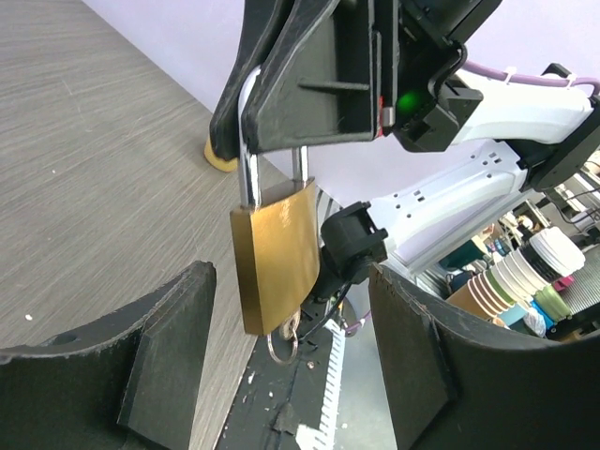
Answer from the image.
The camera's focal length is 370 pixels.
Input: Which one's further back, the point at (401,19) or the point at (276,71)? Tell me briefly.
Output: The point at (401,19), I'd say.
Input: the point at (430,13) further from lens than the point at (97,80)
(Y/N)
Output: N.
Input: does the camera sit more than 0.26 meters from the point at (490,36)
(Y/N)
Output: Y.
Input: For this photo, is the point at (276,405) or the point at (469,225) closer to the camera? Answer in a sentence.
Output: The point at (276,405) is the nearer one.
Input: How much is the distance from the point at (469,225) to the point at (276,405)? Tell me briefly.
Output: Approximately 0.561 meters.
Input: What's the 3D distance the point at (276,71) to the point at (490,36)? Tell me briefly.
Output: 0.644 meters or so.
